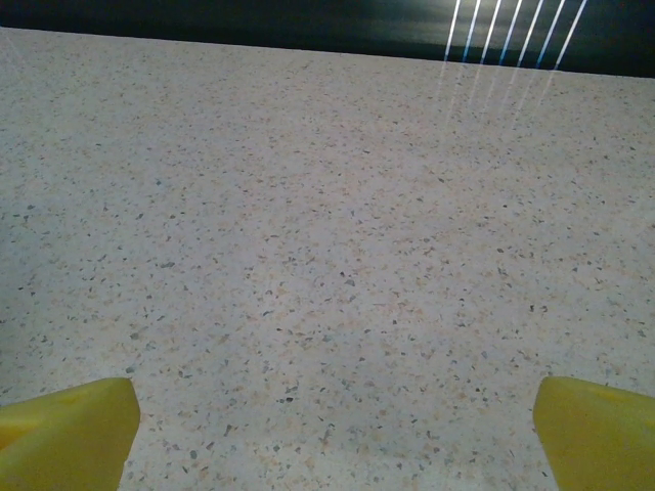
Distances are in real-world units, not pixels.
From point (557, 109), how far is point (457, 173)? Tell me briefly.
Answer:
Estimated: 13.5 cm.
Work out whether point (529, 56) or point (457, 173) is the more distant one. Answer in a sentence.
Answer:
Point (529, 56) is the more distant one.
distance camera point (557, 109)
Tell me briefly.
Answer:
About 33.6 cm from the camera.
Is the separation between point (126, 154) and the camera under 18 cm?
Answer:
no
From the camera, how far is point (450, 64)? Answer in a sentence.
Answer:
The depth is 38.7 cm.
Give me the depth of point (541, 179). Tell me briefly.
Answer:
Around 27.6 cm.
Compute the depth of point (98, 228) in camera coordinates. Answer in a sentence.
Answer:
It's 24.0 cm away.
